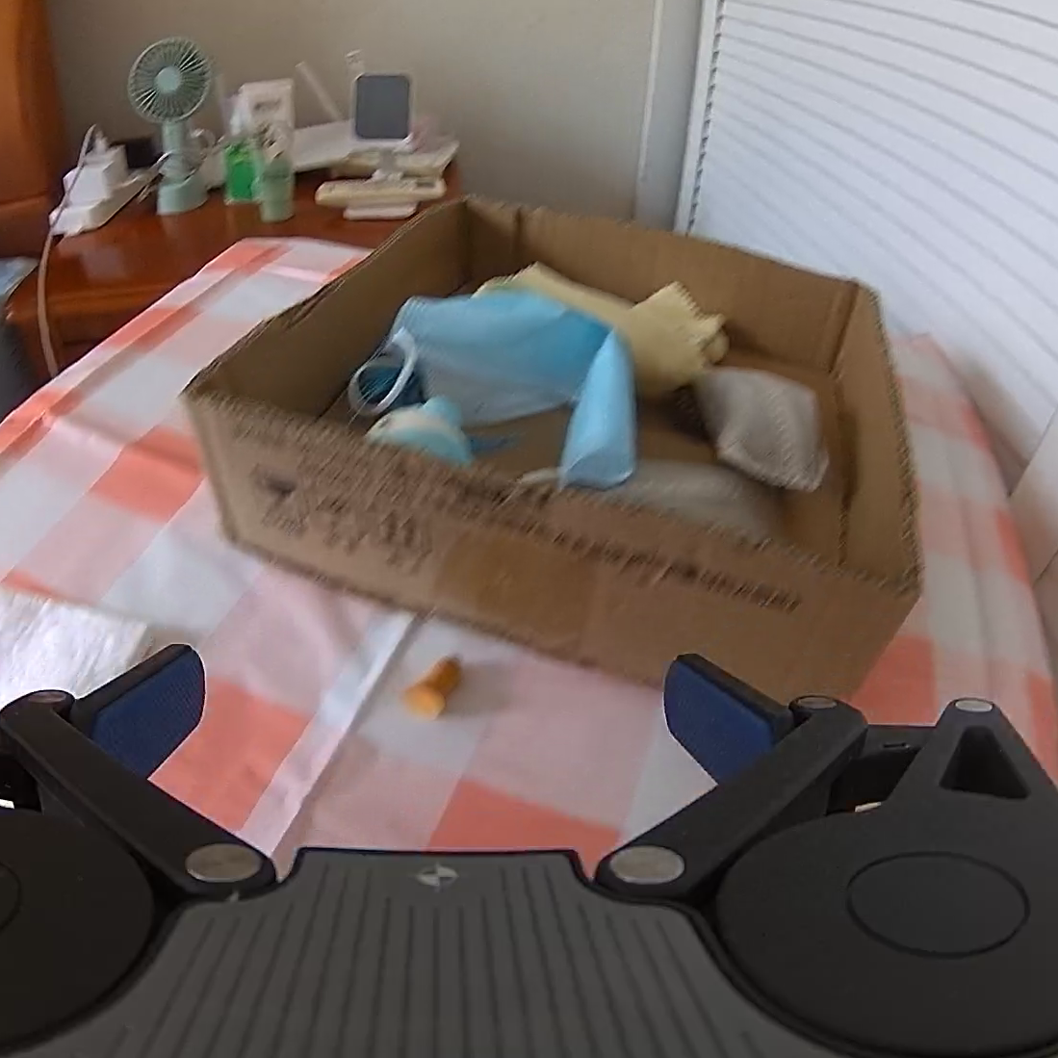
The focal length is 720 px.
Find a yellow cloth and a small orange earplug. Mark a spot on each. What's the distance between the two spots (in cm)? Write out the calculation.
Yellow cloth: pixel (672, 340), depth ≈ 32.2 cm
Small orange earplug: pixel (425, 696), depth ≈ 23.5 cm
Difference in the image plane ≈ 18.2 cm
Depth difference = 32.2 - 23.5 = 8.7 cm
Total distance = √(difference in the image plane² + depth difference²) = √(18.2² + 8.7²) = 20.2 cm
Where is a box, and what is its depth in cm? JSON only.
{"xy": [576, 575], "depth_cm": 21.9}
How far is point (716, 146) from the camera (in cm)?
81.9
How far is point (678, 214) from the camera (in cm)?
96.6
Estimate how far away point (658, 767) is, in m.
0.219
